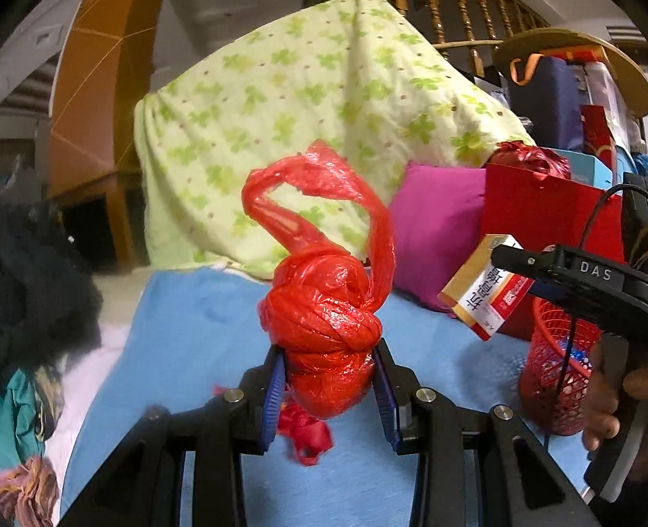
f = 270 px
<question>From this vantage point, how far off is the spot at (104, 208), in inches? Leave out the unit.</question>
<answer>28.1</answer>
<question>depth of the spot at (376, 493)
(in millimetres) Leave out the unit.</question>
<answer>203</answer>
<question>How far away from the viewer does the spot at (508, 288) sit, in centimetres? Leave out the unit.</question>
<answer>17.9</answer>
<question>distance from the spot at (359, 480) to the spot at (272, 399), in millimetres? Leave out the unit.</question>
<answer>248</answer>
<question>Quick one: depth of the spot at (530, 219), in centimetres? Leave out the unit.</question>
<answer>33.6</answer>
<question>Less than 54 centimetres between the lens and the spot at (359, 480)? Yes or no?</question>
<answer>Yes</answer>
